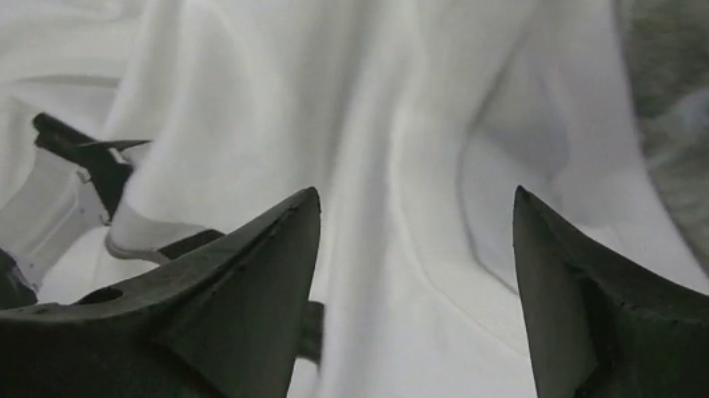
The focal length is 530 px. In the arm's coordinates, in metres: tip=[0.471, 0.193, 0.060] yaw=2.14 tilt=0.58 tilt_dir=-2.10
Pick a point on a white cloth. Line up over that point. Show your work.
White cloth: at (358, 10)
Going straight down, the gripper lands at: (452, 150)
Gap right in the picture ≈ -0.032 m
Gap up in the picture ≈ 0.048 m
Picture right, in the arm's axes = (cos(yaw), sin(yaw)) = (cos(2.14), sin(2.14)) = (-0.539, 0.842)
Picture up, in the arm's axes = (-sin(yaw), cos(yaw)) = (-0.842, -0.539)
Move = gap right * picture right + gap up * picture up = -0.032 * (-0.539, 0.842) + 0.048 * (-0.842, -0.539) = (-0.023, -0.053) m
New position = tip + move = (0.471, 0.193) + (-0.023, -0.053) = (0.448, 0.140) m
Distance to move = sqrt((-0.023)^2 + (-0.053)^2) = 0.058 m
Lined up before moving (within 0.02 m)? 0.058 >= 0.02, so no
